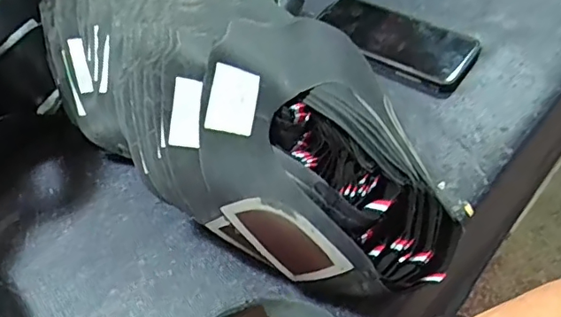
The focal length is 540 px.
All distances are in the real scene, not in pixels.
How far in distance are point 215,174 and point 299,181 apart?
55mm

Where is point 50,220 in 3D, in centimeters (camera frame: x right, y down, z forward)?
(-18.3, 5.0, 43.3)

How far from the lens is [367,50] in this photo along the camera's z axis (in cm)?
53.9

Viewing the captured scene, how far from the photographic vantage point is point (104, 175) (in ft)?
1.505

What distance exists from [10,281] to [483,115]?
406mm

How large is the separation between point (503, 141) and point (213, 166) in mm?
257

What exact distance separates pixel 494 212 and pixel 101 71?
1.354 feet

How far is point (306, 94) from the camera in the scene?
38.5cm

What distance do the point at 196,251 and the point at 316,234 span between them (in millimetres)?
109

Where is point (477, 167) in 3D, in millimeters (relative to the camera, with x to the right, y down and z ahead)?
(163, 8, 441)

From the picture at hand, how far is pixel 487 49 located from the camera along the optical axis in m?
0.533

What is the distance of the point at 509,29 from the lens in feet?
1.794

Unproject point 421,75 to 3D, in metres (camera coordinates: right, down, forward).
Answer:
(0.134, -0.078, 0.509)

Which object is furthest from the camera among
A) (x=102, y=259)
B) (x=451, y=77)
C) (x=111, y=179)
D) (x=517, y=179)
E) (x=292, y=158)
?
(x=517, y=179)

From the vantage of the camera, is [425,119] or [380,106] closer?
[380,106]

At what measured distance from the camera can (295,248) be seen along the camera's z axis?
34.6cm

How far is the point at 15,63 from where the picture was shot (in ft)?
1.386

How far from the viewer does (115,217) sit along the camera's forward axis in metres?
0.431

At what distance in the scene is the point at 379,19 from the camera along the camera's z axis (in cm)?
55.3

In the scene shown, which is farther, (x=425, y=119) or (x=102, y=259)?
(x=425, y=119)

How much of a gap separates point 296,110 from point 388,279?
0.131 meters

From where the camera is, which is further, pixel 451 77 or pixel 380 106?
pixel 451 77

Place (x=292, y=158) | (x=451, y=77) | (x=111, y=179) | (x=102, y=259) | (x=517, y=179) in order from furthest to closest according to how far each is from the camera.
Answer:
(x=517, y=179)
(x=451, y=77)
(x=111, y=179)
(x=102, y=259)
(x=292, y=158)
